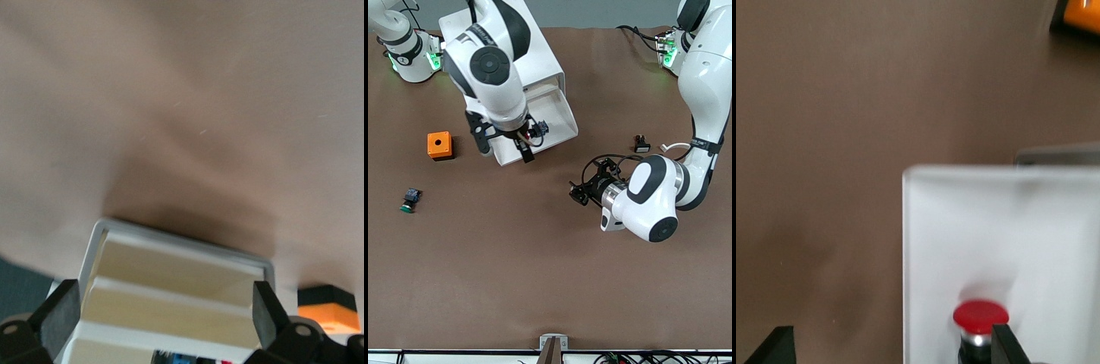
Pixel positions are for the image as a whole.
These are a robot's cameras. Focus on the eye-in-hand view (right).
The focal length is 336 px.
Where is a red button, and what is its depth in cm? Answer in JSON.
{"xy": [980, 315], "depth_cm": 22.7}
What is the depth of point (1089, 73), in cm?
37.1
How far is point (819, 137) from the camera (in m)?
0.370
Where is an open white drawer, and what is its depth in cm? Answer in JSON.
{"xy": [930, 258], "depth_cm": 23.4}
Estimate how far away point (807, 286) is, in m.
0.400
